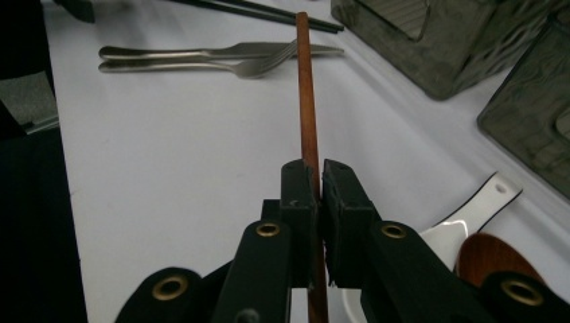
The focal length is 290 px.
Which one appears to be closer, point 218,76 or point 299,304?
point 299,304

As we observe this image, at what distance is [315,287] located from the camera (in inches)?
3.21

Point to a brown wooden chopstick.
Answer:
[305, 94]

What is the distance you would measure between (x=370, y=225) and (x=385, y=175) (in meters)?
0.124

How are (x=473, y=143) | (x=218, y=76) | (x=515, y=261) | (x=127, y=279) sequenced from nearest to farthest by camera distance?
(x=515, y=261) → (x=127, y=279) → (x=473, y=143) → (x=218, y=76)

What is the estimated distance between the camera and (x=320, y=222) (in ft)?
0.295

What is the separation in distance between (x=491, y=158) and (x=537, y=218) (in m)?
0.043

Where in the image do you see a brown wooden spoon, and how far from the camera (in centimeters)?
(494,259), 14.2 centimeters

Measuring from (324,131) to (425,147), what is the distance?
6.9 cm

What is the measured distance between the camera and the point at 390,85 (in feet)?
0.756

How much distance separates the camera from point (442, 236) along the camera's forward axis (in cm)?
15.2

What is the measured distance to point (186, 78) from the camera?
0.257m

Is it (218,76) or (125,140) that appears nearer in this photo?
(125,140)

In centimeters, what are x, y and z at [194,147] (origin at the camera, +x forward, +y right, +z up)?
(21.4, -6.6, 1.0)

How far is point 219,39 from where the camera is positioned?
285 mm

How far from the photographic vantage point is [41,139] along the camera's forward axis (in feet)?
1.008

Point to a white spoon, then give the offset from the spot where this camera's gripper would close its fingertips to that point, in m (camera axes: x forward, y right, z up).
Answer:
[471, 207], offset (0.046, 0.093, -0.019)

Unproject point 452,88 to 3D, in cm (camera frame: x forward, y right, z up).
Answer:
(20.7, 11.9, 5.2)

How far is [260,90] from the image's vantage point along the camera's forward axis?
0.240 meters

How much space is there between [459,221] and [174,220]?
0.165 m
